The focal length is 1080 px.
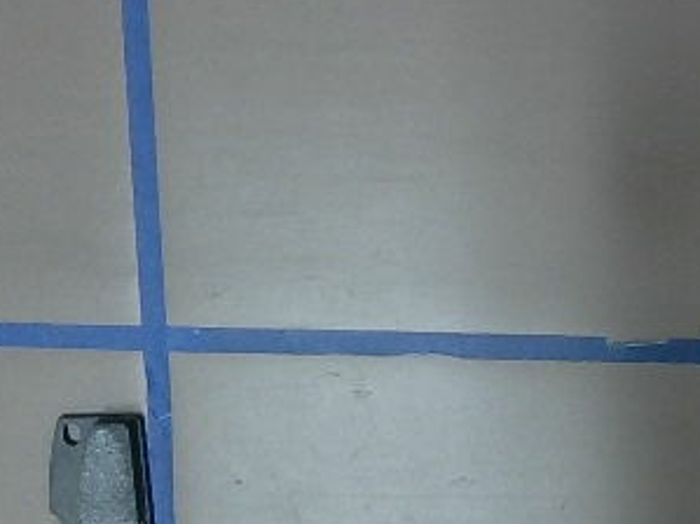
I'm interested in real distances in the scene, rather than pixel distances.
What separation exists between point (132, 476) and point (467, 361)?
0.150 m

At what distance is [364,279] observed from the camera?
450mm

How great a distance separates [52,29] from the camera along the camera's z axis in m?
0.466

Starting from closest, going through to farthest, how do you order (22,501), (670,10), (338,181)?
(670,10) < (338,181) < (22,501)

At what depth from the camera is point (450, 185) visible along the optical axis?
44.1 cm

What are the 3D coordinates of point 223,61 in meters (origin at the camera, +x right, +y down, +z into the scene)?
(-0.051, -0.081, 0.454)

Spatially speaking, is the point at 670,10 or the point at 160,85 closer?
the point at 670,10

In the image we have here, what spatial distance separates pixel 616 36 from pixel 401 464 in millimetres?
196

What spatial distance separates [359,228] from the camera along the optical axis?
449 mm

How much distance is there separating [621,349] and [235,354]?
0.161m

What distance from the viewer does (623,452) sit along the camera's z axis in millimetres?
435

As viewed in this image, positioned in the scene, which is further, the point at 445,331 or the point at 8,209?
the point at 8,209

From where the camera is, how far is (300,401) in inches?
18.07

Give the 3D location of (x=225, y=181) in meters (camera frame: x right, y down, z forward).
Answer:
(-0.050, -0.033, 0.458)

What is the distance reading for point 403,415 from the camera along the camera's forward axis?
0.451 meters

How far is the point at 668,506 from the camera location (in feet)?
1.422

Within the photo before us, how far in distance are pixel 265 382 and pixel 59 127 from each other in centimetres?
13.6

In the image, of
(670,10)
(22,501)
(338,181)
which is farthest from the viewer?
(22,501)

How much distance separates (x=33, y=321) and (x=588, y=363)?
0.769 ft

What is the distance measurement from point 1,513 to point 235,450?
0.352 feet

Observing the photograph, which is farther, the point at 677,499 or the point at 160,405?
the point at 160,405

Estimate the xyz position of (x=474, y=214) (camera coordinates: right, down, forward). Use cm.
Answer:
(5.1, -2.0, 44.0)

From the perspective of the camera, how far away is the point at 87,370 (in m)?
0.475
